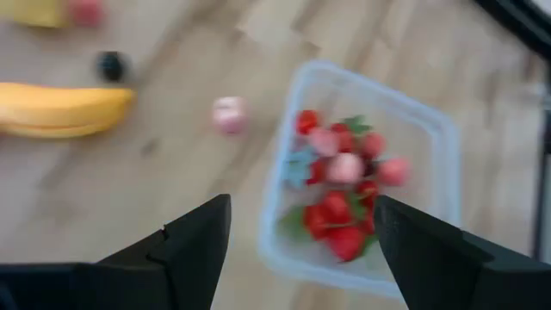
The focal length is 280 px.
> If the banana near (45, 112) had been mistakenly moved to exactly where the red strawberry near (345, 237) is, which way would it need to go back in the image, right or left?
Left
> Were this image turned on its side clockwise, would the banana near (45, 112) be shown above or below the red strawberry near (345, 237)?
Above
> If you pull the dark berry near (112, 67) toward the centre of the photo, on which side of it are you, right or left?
Right
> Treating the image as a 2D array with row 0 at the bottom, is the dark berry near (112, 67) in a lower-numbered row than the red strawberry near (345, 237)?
No
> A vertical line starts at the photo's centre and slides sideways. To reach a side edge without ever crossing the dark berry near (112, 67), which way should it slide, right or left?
Right
